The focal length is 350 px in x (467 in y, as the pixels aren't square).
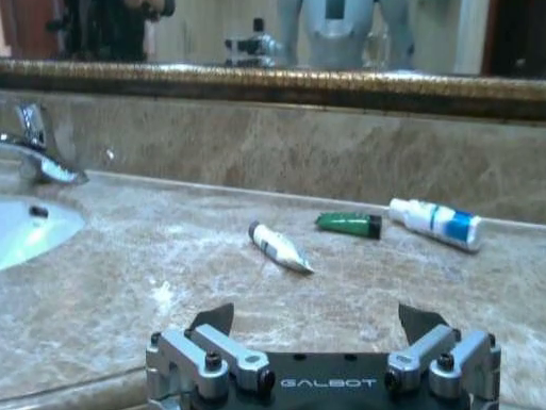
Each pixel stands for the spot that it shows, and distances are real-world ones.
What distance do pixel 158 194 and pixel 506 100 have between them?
0.615m

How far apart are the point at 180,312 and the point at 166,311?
1.5 cm

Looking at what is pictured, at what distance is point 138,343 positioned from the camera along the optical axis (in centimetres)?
31.8

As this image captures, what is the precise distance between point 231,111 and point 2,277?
1.305 feet

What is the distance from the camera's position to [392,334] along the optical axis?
0.324m

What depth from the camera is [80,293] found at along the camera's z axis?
1.277ft

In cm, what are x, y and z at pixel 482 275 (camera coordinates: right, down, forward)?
(26.1, 6.6, 41.2)

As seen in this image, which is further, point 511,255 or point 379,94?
point 379,94

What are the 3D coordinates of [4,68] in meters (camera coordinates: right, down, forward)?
(-0.609, -0.233, 0.828)

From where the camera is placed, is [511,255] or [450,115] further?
[450,115]

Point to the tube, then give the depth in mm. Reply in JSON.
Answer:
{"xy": [280, 245], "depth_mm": 448}

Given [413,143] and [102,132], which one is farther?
[102,132]

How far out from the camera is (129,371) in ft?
0.976

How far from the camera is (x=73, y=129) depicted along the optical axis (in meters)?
0.799

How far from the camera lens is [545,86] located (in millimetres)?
496

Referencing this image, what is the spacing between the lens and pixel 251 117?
26.20 inches

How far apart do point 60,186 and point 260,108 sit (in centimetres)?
42.1

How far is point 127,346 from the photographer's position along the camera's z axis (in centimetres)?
31.4
